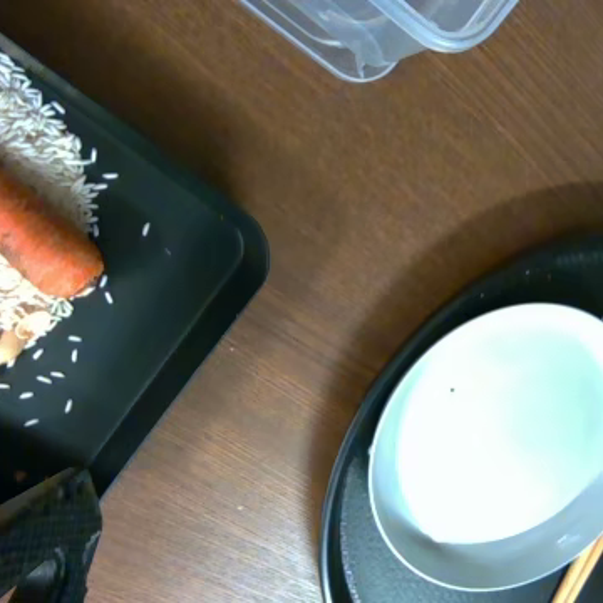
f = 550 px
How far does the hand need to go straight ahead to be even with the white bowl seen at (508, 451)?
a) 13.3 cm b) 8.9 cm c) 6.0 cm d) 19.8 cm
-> d)
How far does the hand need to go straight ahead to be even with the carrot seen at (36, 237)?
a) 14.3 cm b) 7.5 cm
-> a)
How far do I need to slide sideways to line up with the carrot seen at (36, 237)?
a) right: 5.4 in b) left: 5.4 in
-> b)
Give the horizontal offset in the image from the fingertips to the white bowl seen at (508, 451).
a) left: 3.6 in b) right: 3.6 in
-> b)
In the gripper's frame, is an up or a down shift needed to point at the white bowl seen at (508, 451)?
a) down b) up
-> a)
